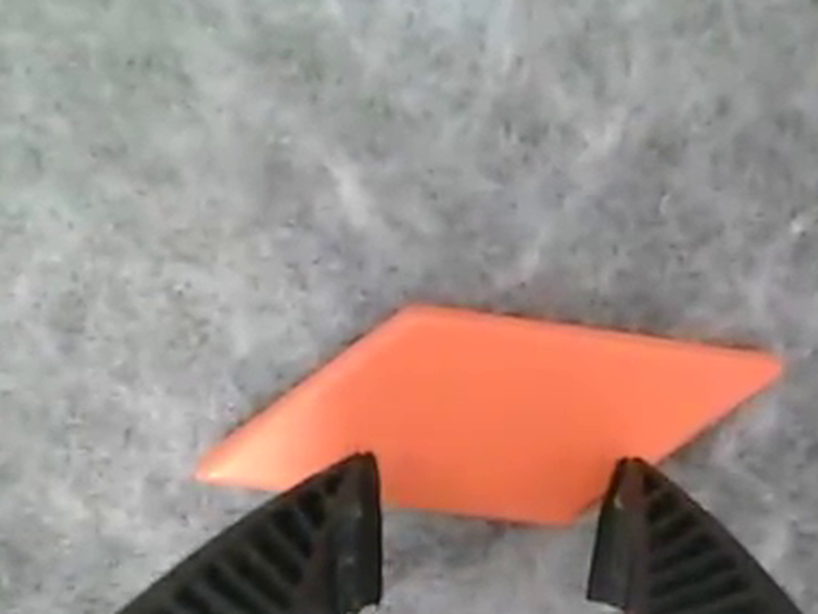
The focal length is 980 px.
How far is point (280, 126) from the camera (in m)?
0.12
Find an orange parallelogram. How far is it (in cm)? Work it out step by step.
Position in the image: (489, 404)
Edges: (477, 516), (502, 316)
Size in the image = sqrt((502 - 477)^2 + (516 - 316)^2) = 202 px
True size ≈ 2.7 cm
Distance = focal length * true size / size in the image = 980 * 2.7 / 202 = 13.1 cm
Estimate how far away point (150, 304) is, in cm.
12.9
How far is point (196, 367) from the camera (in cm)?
13.1
